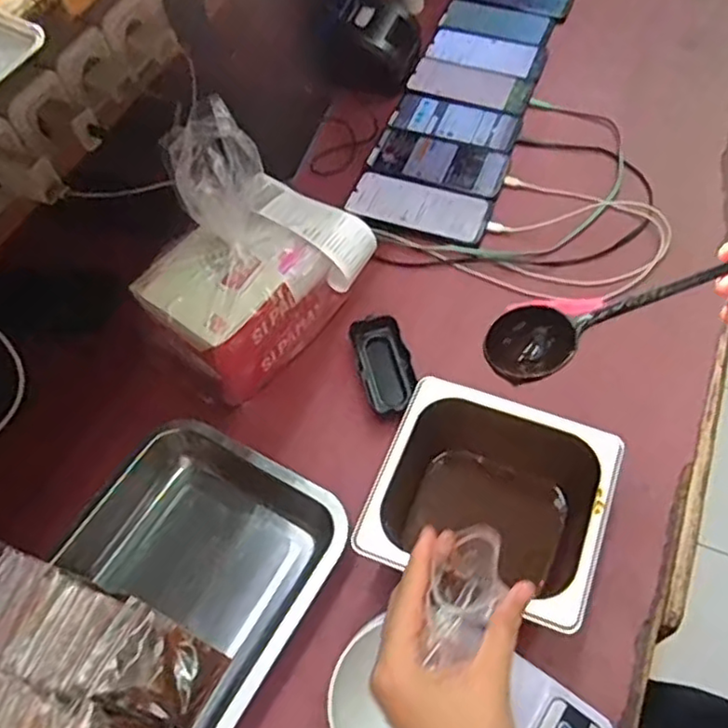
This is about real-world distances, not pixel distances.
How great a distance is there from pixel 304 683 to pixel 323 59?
0.742 m

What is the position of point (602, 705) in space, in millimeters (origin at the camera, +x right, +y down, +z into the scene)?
(185, 263, 493)

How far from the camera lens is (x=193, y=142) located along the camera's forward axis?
0.562 m

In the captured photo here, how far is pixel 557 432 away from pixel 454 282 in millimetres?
261

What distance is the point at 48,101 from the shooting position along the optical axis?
0.741 metres

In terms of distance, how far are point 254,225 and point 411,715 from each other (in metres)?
0.432

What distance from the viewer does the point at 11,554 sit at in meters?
0.548

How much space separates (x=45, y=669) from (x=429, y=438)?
0.352 meters

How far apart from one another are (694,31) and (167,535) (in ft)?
3.155

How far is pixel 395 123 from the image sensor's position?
0.870 metres

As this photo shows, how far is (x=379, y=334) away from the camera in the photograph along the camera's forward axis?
0.689 m

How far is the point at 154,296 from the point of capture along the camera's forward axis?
1.949 ft

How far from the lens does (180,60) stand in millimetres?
840

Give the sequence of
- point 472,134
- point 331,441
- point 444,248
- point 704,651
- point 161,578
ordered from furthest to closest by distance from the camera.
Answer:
point 704,651, point 472,134, point 444,248, point 331,441, point 161,578

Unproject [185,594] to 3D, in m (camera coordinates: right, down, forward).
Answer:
(-0.154, 0.201, 0.580)

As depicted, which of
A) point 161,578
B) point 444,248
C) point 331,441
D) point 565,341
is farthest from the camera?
point 444,248

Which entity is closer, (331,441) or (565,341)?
(565,341)

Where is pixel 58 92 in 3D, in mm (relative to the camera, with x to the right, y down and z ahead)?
(-333, -296, 747)

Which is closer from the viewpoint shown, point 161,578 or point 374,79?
point 161,578

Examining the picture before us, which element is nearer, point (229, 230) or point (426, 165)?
point (229, 230)

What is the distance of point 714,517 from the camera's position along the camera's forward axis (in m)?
1.293

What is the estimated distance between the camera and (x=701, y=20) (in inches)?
36.43

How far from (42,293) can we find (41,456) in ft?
0.740
